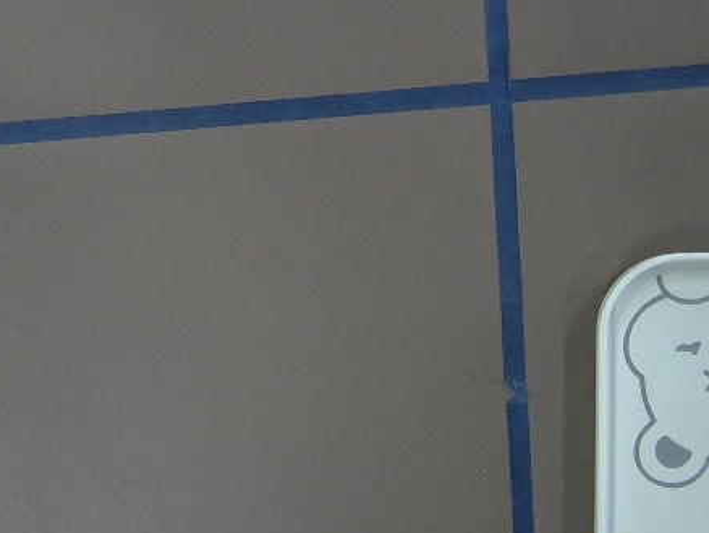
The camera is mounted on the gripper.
The surface at (x=272, y=491) is how far from the camera? No need to be exact.
Answer: Around 14 in
The surface at (x=209, y=292) is how far from the camera? No need to be exact.
Answer: Around 14 in
The surface at (x=198, y=329) is how far from the camera? No need to be exact.
Answer: Around 14 in
The surface at (x=628, y=214) is how far from the camera? No need to be exact.
Answer: Around 13 in
The surface at (x=188, y=404) is how far from the camera? No need to be exact.
Answer: Around 14 in
The surface at (x=159, y=527) is how far from the camera? No need to be exact.
Answer: Around 14 in
I'm wondering how far the surface at (x=159, y=527) is from the surface at (x=700, y=389). No need to be exact.
Answer: Around 10 in
